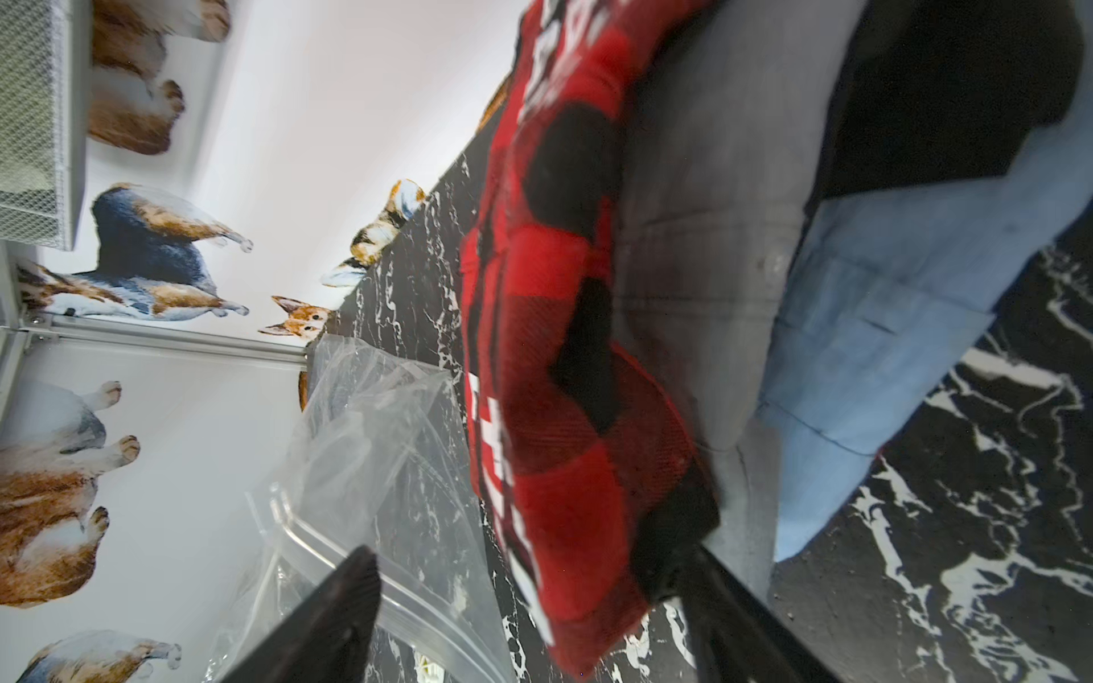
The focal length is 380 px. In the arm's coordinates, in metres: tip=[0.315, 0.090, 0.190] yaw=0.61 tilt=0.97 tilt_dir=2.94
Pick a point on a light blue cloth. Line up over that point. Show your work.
Light blue cloth: at (908, 264)
Where the gripper would land: (759, 483)
Offset right in the picture: about 0.075 m
Offset up in the picture: about 0.084 m
Picture right, in the arm's axes = (cos(yaw), sin(yaw)) = (cos(0.61), sin(0.61)) = (0.820, 0.573)
Picture up, in the arm's axes = (-sin(yaw), cos(yaw)) = (-0.573, 0.820)
Move = offset right * picture right + offset up * picture up = 0.075 * (0.820, 0.573) + 0.084 * (-0.573, 0.820) = (0.013, 0.112) m
Goal = tip + move = (0.315, 0.090) + (0.013, 0.112) = (0.328, 0.202) m
Length of the move = sqrt(0.013^2 + 0.112^2) = 0.113 m
Lined up already (within 0.02 m)? 0.113 >= 0.02, so no
